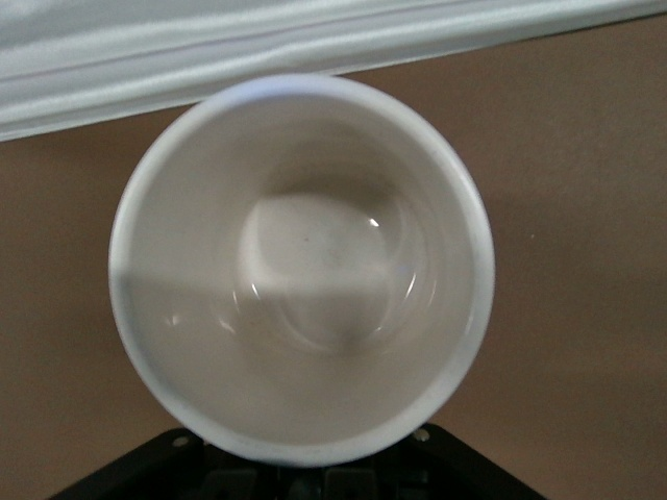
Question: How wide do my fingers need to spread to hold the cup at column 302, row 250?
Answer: 9.1 centimetres

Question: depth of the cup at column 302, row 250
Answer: 18.0 centimetres

